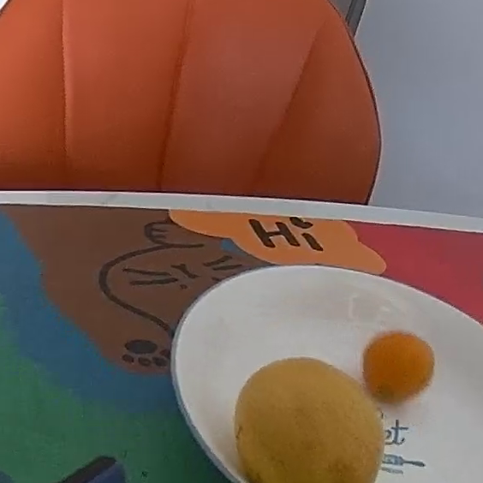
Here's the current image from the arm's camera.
how wide would u say the orange seen at (398, 361) is
Give it in metres. Just the number. 0.038
Which is further off, the orange seen at (398, 361) or the big yellow fruit seen at (307, 431)? orange
